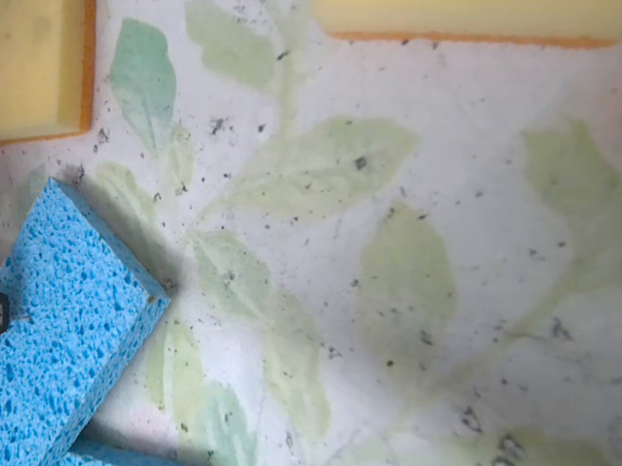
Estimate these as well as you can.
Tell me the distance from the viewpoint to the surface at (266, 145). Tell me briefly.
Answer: 16.3 cm, roughly.
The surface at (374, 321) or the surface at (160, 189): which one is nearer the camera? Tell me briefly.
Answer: the surface at (374, 321)
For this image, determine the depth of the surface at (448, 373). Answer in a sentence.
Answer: The camera is 14.4 cm from the surface at (448, 373).
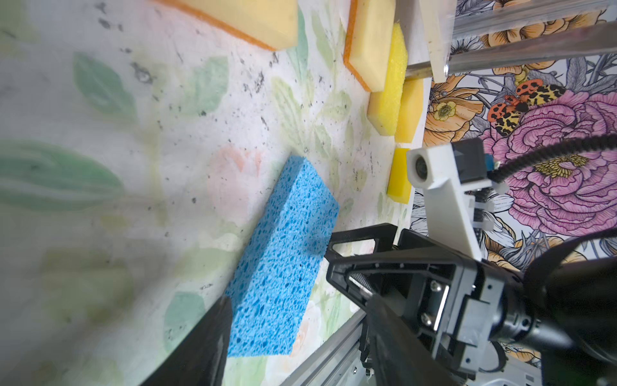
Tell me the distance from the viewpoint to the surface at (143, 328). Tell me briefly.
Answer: 9.7 cm, roughly.
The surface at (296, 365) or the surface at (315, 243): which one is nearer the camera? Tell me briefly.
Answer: the surface at (315, 243)
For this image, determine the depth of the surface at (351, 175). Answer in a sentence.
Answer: The camera is 25.7 cm from the surface at (351, 175).
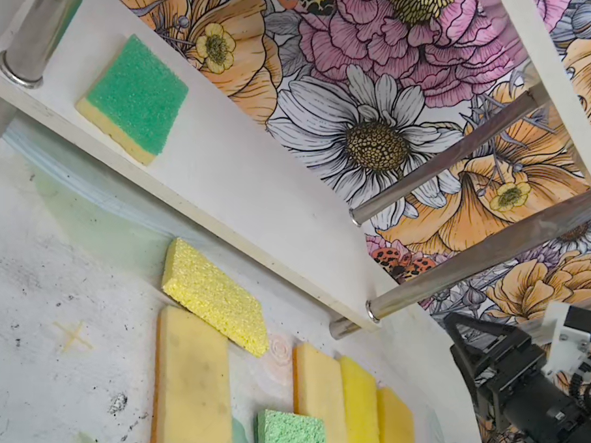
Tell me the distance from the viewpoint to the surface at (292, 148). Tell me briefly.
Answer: 74.9 cm, roughly.
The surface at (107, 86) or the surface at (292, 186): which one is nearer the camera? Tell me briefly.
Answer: the surface at (107, 86)
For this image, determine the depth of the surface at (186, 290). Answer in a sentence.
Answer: The camera is 38.2 cm from the surface at (186, 290).
